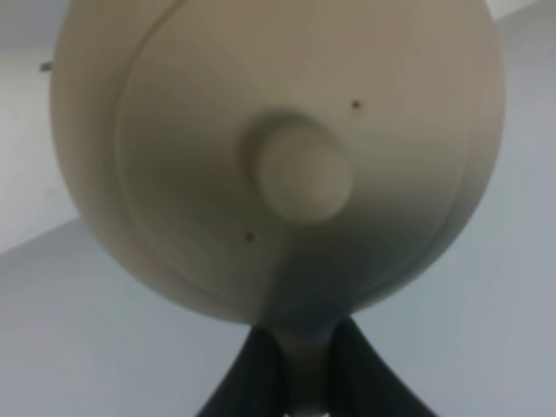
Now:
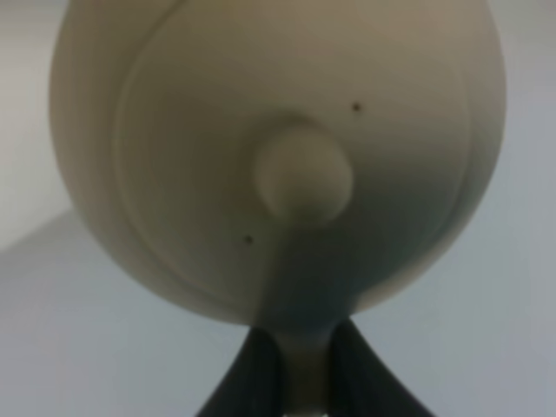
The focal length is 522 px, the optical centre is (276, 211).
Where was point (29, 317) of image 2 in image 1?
out of view
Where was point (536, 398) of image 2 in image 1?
out of view
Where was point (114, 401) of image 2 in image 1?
out of view
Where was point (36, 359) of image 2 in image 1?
out of view
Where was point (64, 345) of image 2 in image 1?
out of view
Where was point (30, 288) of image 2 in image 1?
out of view
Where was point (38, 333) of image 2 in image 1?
out of view
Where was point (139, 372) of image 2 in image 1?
out of view
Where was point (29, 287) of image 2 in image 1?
out of view
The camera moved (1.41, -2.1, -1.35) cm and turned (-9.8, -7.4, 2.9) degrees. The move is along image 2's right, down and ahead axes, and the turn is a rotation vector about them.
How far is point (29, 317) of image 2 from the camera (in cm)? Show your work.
In image 1: out of view, so can't triangulate
Depth by eye ≈ 39.5 cm
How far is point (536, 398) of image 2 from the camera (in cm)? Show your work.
In image 1: out of view, so can't triangulate
Depth by eye ≈ 35.7 cm
